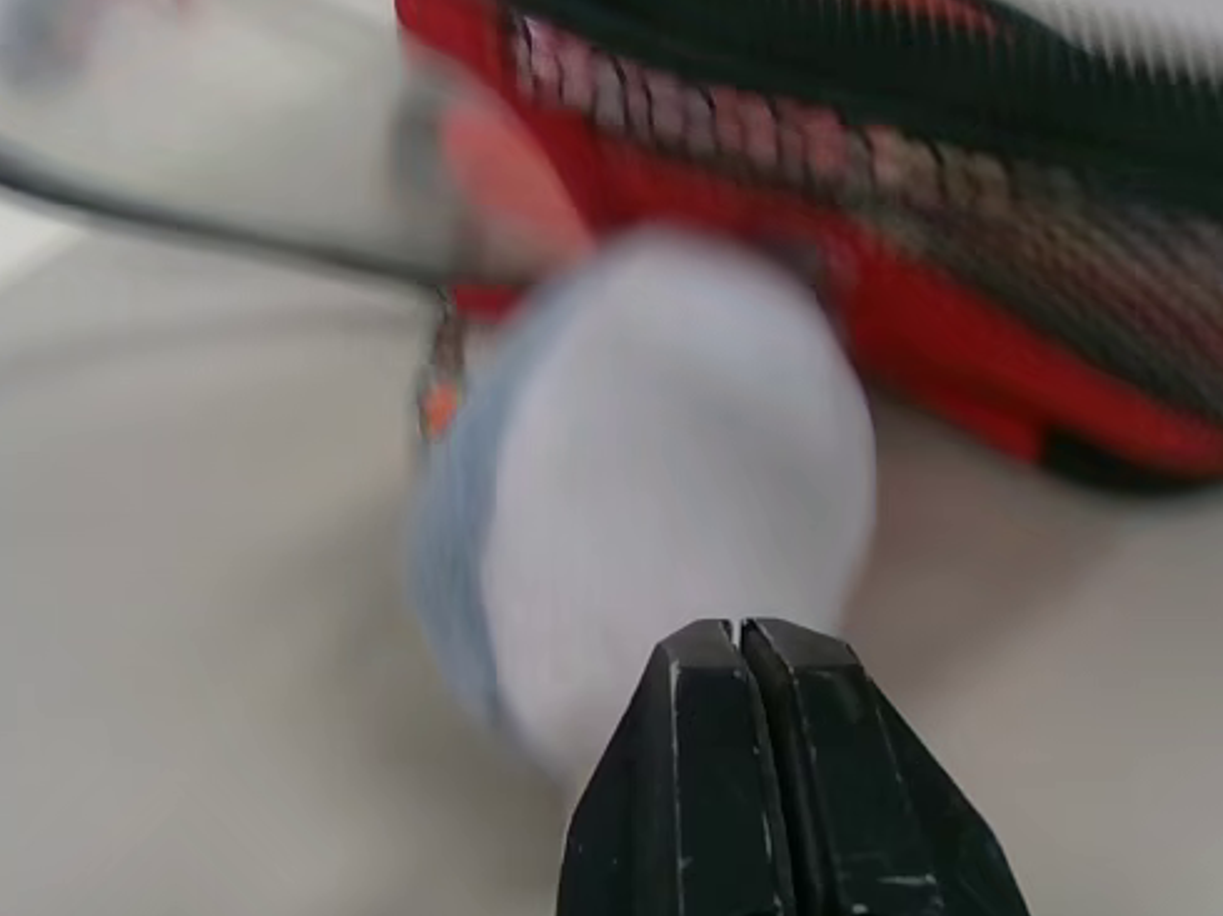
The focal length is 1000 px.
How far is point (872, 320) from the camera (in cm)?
16.0
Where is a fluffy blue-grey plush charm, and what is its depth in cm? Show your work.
Location: (652, 462)
Edges: (421, 621), (846, 364)
Size in pixels = sqrt((846 - 421)**2 + (621 - 364)**2) = 497 px
Physical size ~ 6.9 cm
Depth = focal length * physical size / size in pixels = 1000 * 6.9 / 497 = 13.9 cm
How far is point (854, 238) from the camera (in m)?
0.143
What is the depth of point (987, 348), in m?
0.154
